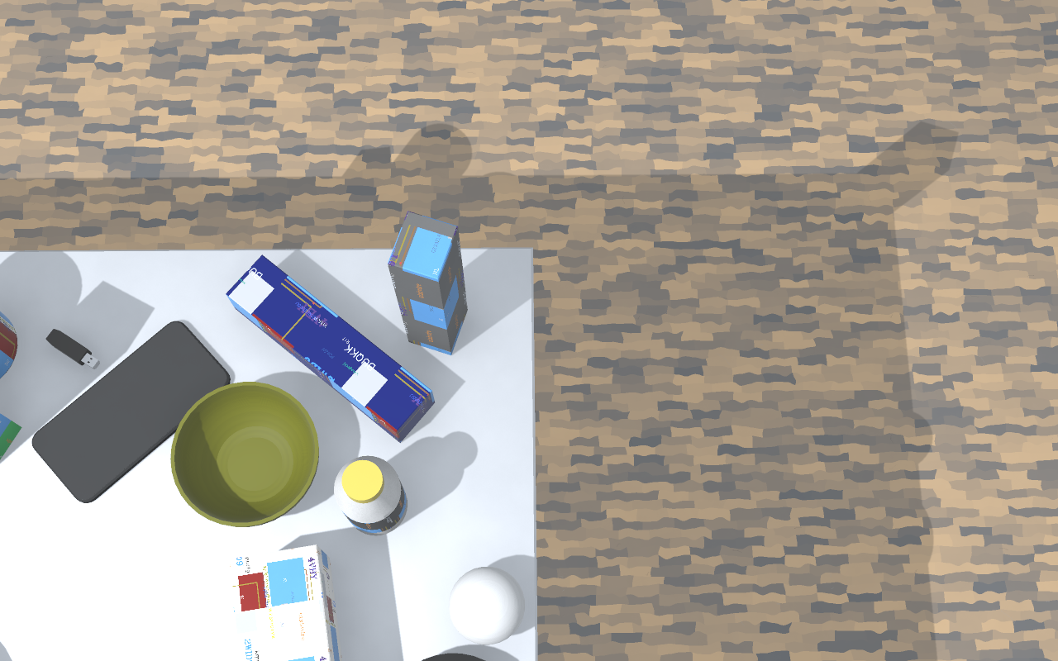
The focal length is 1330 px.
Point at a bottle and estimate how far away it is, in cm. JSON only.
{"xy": [370, 495], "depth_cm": 97.5}
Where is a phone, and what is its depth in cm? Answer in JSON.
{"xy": [128, 411], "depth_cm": 109.2}
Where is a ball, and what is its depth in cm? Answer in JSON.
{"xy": [486, 605], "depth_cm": 99.8}
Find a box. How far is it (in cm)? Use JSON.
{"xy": [429, 282], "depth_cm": 94.6}
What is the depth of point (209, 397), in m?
1.058
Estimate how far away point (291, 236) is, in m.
2.103
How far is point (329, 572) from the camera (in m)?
1.048
